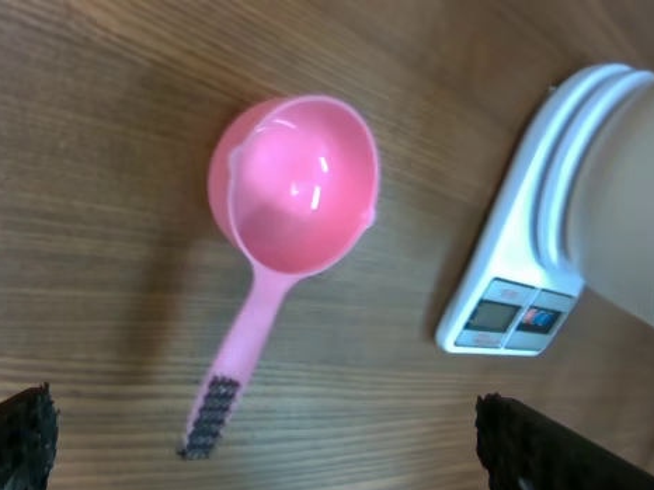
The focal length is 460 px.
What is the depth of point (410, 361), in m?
0.319
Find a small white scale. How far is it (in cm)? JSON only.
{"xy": [511, 302], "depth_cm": 32.6}
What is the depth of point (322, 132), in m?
0.197
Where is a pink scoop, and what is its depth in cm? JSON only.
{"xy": [294, 177], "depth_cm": 21.4}
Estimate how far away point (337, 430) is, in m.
0.300
